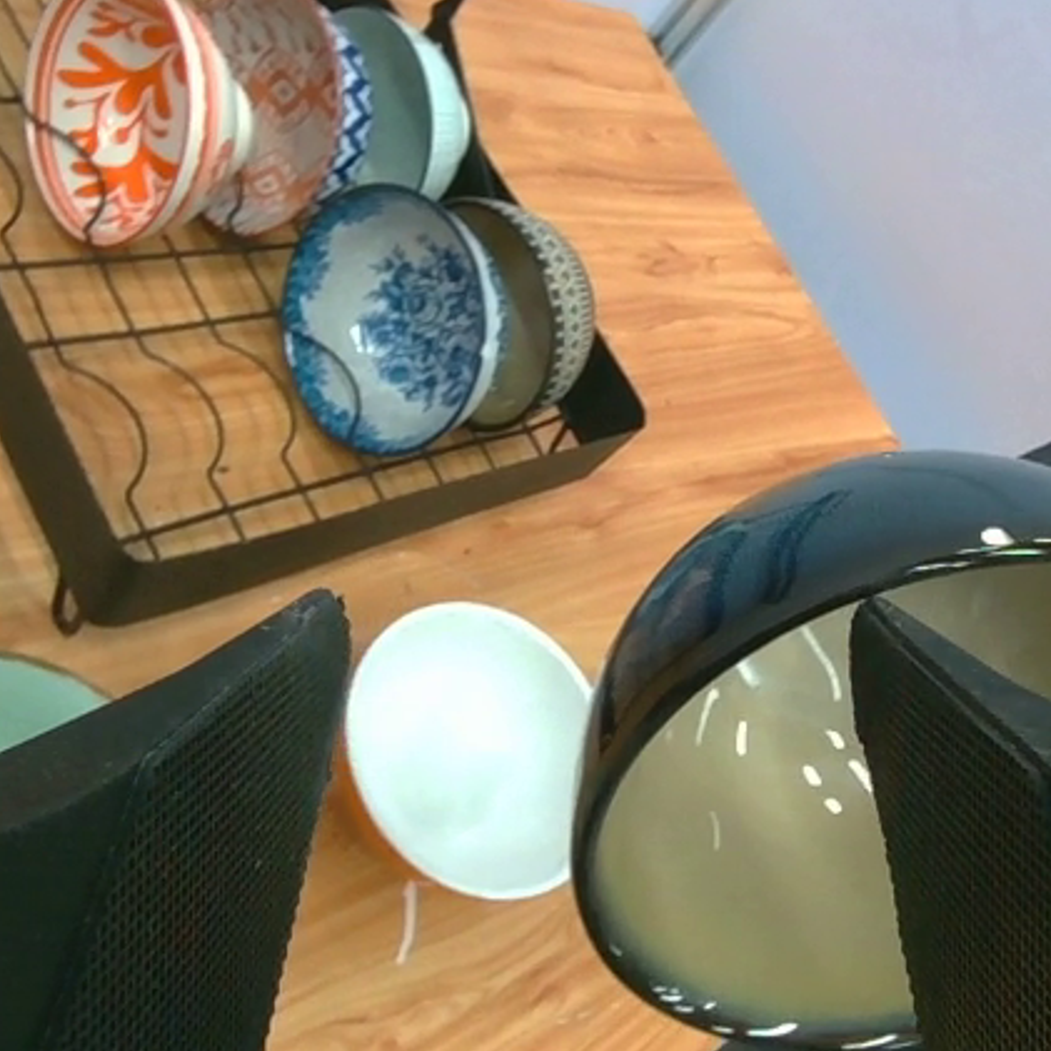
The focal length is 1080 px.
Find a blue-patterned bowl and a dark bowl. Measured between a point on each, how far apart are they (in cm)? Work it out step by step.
Blue-patterned bowl: at (393, 310), depth: about 51.9 cm
Dark bowl: at (732, 872), depth: about 19.1 cm
Gap across the image: about 19.6 cm
Depth gap = 51.9 - 19.1 = 32.8 cm
Total distance = sqrt(gap across the image^2 + depth gap^2) = sqrt(19.6^2 + 32.8^2) = 38.2 cm
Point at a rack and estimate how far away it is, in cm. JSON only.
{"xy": [195, 495], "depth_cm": 45.3}
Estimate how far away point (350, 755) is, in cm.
38.2
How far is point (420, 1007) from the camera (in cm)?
40.1
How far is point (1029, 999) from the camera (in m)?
0.09
